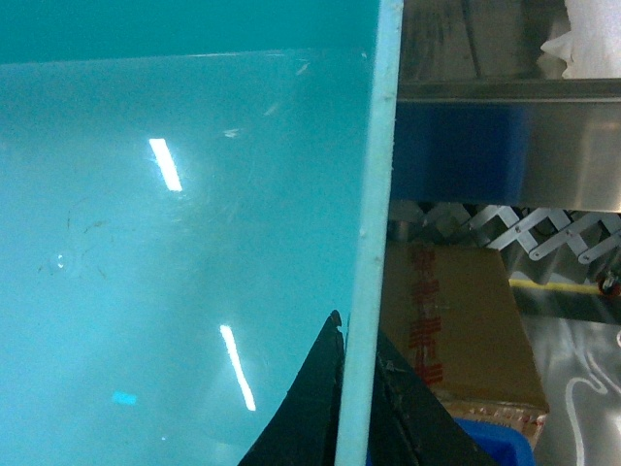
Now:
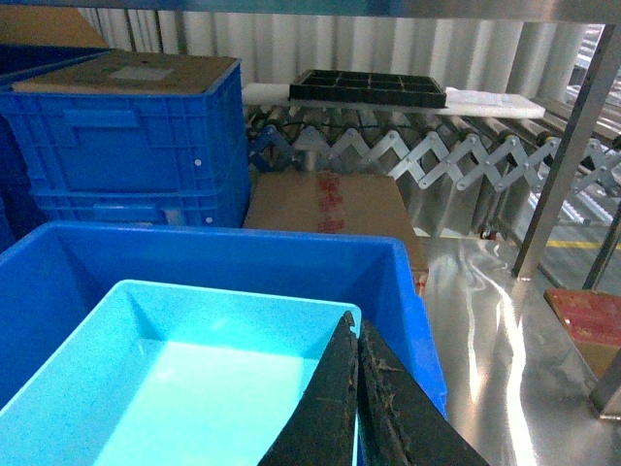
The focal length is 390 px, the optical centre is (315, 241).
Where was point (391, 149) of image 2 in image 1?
[497, 216]
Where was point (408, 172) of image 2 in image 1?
[516, 241]
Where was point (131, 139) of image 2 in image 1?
hidden
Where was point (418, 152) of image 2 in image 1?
[531, 221]
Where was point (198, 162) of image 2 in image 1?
hidden
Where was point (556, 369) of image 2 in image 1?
out of view
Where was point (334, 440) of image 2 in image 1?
on the gripper
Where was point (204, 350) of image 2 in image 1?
out of view
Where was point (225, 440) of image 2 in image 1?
out of view
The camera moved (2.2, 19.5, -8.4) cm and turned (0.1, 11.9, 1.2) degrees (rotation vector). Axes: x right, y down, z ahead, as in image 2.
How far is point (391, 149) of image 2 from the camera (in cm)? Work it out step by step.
In image 1: (497, 216)
Lens distortion: small
Corrected for the turn = (497, 216) rotated by (-0.1, -11.9, -1.2) degrees = (405, 216)
Shift in y = 216 - 149 = 67 px
Pixels from centre = 216 - 241 = -25 px
Depth = (focal length × move down - pixels from centre × move ahead) / shift = (390 × 19.5 - (-25) × (-8.4)) / 67 = (7605 - 210) / 67 = 7395 / 67 = 110.4 cm
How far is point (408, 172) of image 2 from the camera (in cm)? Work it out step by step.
In image 1: (516, 241)
Lens distortion: small
Corrected for the turn = (516, 241) rotated by (-0.1, -11.9, -1.2) degrees = (422, 239)
Shift in y = 239 - 172 = 67 px
Pixels from centre = 239 - 241 = -2 px
Depth = (focal length × move down - pixels from centre × move ahead) / shift = (390 × 19.5 - (-2) × (-8.4)) / 67 = (7605 - 16.8) / 67 = 7588.2 / 67 = 113.3 cm
